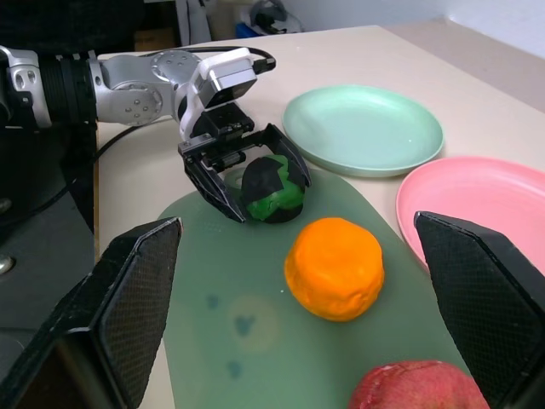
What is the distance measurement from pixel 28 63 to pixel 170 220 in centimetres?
28.6

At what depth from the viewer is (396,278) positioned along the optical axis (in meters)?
0.273

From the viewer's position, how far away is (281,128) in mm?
434

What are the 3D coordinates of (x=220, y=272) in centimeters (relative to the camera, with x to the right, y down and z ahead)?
(-3.9, 5.7, 27.8)

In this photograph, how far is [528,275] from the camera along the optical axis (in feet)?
0.205

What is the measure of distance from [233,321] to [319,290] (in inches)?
2.88

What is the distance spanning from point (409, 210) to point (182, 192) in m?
0.225

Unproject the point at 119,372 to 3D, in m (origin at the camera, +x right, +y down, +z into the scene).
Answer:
(-0.027, 0.031, 0.061)

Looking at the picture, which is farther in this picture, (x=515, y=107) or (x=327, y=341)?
(x=515, y=107)

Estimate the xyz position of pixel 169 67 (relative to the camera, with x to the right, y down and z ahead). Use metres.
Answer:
(-0.095, -0.131, 0.321)

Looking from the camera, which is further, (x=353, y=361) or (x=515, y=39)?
(x=515, y=39)

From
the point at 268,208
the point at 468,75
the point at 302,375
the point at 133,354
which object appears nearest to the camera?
the point at 133,354

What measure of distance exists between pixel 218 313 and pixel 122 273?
0.662 feet

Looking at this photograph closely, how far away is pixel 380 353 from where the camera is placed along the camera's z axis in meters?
0.231

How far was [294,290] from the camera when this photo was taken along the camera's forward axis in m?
0.237

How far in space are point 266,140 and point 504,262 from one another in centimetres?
28.5

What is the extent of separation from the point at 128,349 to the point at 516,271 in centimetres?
7.6

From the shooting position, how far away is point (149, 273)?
0.075 metres

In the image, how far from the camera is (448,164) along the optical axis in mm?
359

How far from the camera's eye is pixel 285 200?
0.927 feet

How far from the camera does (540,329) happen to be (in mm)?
57

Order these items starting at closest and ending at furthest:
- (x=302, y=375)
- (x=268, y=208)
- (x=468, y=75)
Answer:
(x=302, y=375), (x=268, y=208), (x=468, y=75)

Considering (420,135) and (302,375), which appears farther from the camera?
(420,135)
